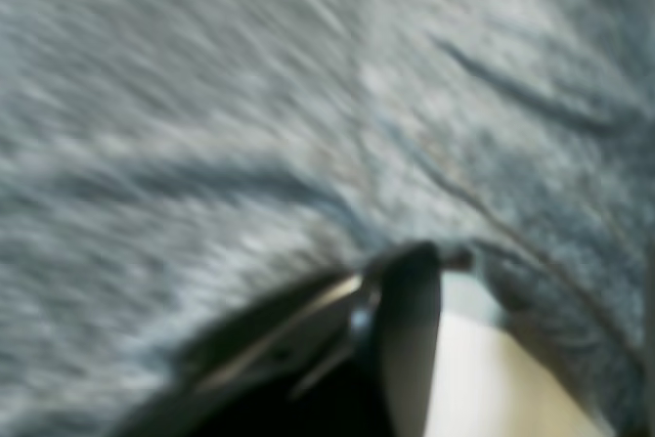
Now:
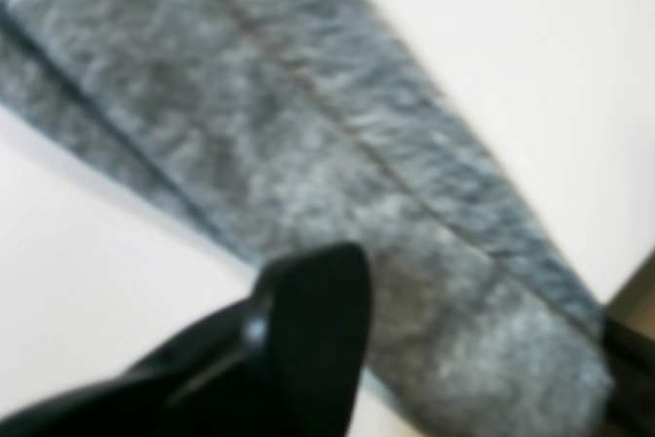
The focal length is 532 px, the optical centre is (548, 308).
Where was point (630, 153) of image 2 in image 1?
out of view
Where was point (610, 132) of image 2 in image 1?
[479, 423]
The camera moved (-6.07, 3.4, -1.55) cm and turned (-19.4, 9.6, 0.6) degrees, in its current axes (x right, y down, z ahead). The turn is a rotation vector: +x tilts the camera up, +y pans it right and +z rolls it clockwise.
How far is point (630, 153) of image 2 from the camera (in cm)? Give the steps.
In image 1: out of view, so can't triangulate
Depth by eye ~ 15.9 cm
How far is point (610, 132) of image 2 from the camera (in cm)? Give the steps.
In image 1: (479, 423)
Lens distortion: small
Corrected for the turn = (479, 423) rotated by (19.4, -9.6, -0.6) degrees = (387, 242)
Parallax in x = 387 - 610 = -223 px
Pixels from centre = 387 - 548 = -161 px
Depth = (focal length * move right - pixels from centre * move ahead) / parallax = (532 * (-6.07) - (-161) * (-1.55)) / (-223) = (-3229.24 - 249.55) / (-223) = -3478.79 / (-223) = 15.6 cm
